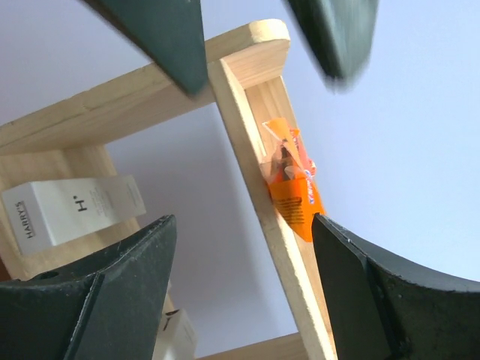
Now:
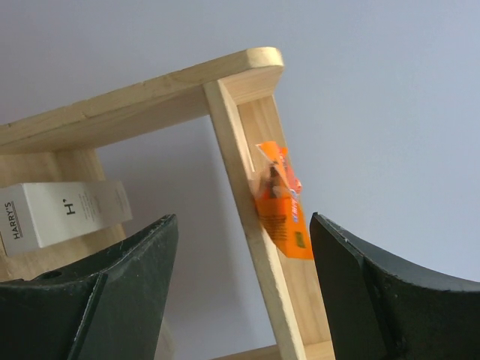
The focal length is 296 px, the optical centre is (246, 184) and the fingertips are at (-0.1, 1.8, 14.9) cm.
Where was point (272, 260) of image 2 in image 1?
[289, 246]
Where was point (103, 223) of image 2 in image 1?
[116, 218]
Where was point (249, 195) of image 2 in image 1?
[261, 180]
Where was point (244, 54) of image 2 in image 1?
[247, 28]
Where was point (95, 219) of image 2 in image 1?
[108, 214]
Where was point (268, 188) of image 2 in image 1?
[280, 170]
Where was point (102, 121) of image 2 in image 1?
[105, 113]
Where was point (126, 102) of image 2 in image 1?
[126, 90]
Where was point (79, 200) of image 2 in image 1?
[90, 196]
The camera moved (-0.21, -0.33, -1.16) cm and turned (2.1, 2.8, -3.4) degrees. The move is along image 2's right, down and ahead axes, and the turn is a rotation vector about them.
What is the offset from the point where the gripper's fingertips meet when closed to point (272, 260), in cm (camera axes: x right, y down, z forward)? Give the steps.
In image 1: (289, 246)
Lens distortion: small
With the camera's turn undone = (289, 246) rotated by (-2.1, -2.8, 3.4) degrees = (271, 259)
Disparity in x = 271 - 272 = -1 px, too small to triangulate
Estimated depth ≈ 24.1 cm
Right of the camera = (x - centre x) × depth / focal length = (272 - 246) × 24.1 / 296 = 2.1 cm
Down from the camera = (y - centre y) × depth / focal length = (260 - 184) × 24.1 / 296 = 6.2 cm
From the fingertips = (right, down, depth) - fingertips = (2.1, 6.2, 24.1) - (-0.1, 1.8, 14.9) = (2.2, 4.4, 9.2) cm
Between the fingers? no
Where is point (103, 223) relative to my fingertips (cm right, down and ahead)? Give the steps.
In image 1: (116, 218)
Lens distortion: small
With the camera's turn undone = (116, 218) rotated by (-2.1, -2.8, 3.4) degrees = (96, 222)
Disparity in x = 96 - 103 = -7 px, too small to triangulate
Estimated depth ≈ 33.3 cm
Right of the camera = (x - centre x) × depth / focal length = (103 - 246) × 33.3 / 296 = -16.1 cm
Down from the camera = (y - centre y) × depth / focal length = (223 - 184) × 33.3 / 296 = 4.4 cm
From the fingertips = (right, down, depth) - fingertips = (-16.1, 4.4, 33.3) - (-0.1, 1.8, 14.9) = (-16.0, 2.6, 18.4) cm
Between the fingers? no
